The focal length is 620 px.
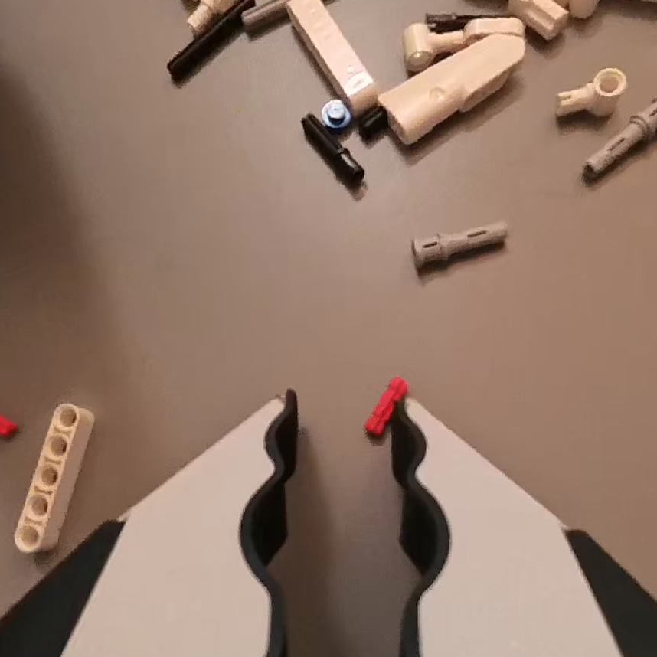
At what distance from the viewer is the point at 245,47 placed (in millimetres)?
199

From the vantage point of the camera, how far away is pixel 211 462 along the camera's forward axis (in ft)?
0.347

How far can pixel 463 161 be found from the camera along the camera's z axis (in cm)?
17.7

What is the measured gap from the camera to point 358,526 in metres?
0.148

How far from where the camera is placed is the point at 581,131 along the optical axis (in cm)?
17.4

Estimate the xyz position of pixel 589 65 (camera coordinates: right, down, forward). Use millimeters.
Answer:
(70, -66, 180)

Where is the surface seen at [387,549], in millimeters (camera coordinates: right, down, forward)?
(15, 56, 145)

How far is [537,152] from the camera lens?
0.174m

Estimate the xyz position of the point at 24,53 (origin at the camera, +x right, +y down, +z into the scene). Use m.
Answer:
(-0.090, -0.078, 0.211)

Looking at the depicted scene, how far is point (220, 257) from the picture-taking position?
0.587 feet

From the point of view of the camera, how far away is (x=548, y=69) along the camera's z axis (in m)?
0.182

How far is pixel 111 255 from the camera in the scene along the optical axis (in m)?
0.184
